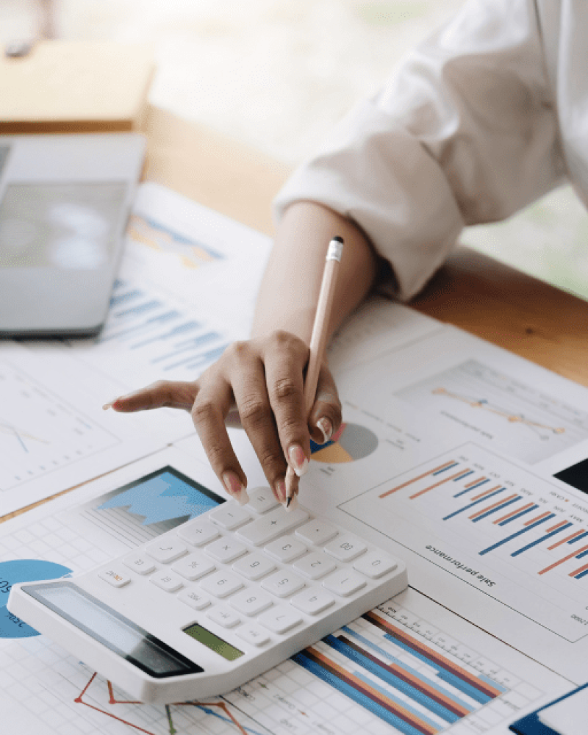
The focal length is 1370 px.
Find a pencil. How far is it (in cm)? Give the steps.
Position in the image: (319, 338)
Opposite edges: (286, 506), (336, 237)
Size in the image = sqrt((336 - 286)**2 + (506 - 237)**2) = 274 px
True size ~ 15.2 cm
Depth = focal length * true size / size in the image = 1370 * 15.2 / 274 = 76.0 cm
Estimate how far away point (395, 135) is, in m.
0.92
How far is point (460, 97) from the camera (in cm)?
93.4
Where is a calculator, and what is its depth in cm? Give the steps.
Position in the image: (214, 599)
Opposite edges: (40, 631), (399, 561)
Size in the image = sqrt((399 - 40)**2 + (631 - 561)**2) = 366 px
True size ~ 16.9 cm
Depth = focal length * true size / size in the image = 1370 * 16.9 / 366 = 63.3 cm
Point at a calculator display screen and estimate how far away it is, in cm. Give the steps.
Position in the image: (112, 630)
Opposite edges: (31, 584), (196, 672)
Size in the image = sqrt((196 - 31)**2 + (672 - 584)**2) = 187 px
True size ~ 8.4 cm
Depth = focal length * true size / size in the image = 1370 * 8.4 / 187 = 61.5 cm
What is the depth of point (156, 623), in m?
0.62
